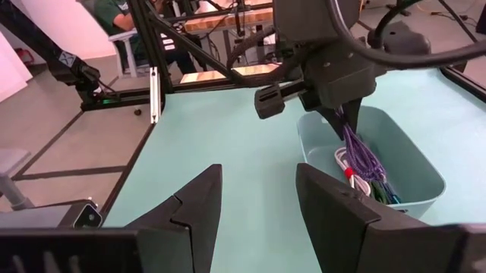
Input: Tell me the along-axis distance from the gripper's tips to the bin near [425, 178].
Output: 16.9 cm
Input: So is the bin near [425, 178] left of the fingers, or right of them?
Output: right
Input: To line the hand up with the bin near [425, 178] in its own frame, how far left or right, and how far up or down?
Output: 21.7 cm right, 10.2 cm down
